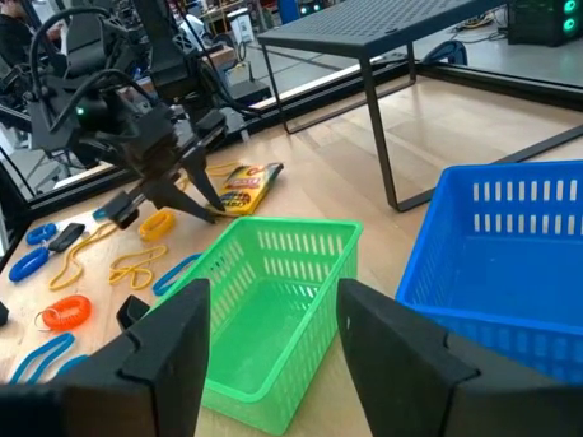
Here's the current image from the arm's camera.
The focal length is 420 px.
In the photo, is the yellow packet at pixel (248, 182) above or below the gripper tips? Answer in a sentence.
In the photo, the yellow packet at pixel (248, 182) is above the gripper tips.
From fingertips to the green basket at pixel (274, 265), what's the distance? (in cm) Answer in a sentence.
Measured from the fingertips, the green basket at pixel (274, 265) is 24.5 cm away.
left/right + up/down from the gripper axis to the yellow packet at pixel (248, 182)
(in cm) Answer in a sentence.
To line the gripper up with the yellow packet at pixel (248, 182) in its own frame, it should move 0.1 cm left and 7.7 cm down.
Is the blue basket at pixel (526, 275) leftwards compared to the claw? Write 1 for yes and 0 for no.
0
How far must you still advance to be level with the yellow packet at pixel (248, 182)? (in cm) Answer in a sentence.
Along the tool axis, the yellow packet at pixel (248, 182) sits beyond the tool tip by 42.2 cm.
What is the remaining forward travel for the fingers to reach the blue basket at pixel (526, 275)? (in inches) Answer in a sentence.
The approach depth from the fingertips to the blue basket at pixel (526, 275) is about 6.0 in.
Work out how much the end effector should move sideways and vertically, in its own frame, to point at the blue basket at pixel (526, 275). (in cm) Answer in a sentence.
To line the gripper up with the blue basket at pixel (526, 275) in its own frame, it should move 18.2 cm right and 7.2 cm down.
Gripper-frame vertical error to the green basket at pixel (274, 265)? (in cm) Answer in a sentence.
The up/down move of the end effector in its own frame that lines it up with the green basket at pixel (274, 265) is 9.9 cm down.
